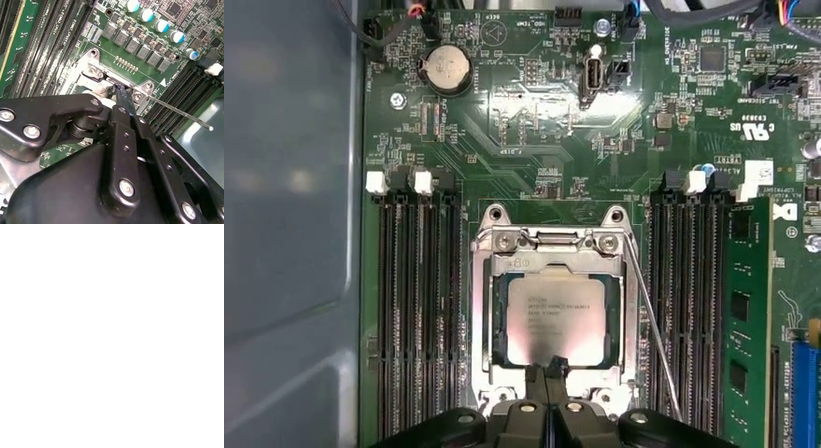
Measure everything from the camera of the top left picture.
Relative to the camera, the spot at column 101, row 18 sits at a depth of 13.7 cm.
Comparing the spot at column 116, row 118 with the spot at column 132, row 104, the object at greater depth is the spot at column 132, row 104.
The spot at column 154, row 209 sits 7.2 cm from the camera.
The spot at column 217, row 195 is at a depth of 9.2 cm.
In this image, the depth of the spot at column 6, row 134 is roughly 6.5 cm.
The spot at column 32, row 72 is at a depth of 15.4 cm.
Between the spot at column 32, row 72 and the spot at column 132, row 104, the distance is 8.8 cm.
